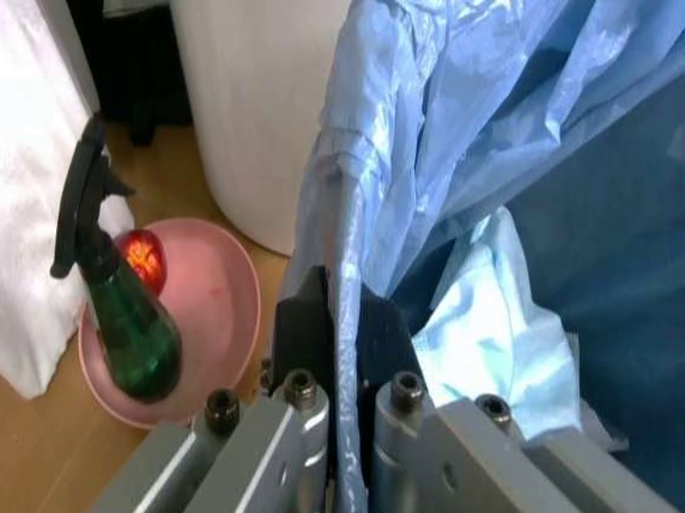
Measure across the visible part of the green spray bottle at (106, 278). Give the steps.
Actual size ≈ 22.6 cm
Edges: (69, 166), (148, 401)
Size in the image = sqrt((148 - 69)^2 + (401 - 166)^2) = 248 px
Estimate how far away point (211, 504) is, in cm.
6.5
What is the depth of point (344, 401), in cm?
9.7
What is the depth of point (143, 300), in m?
0.40
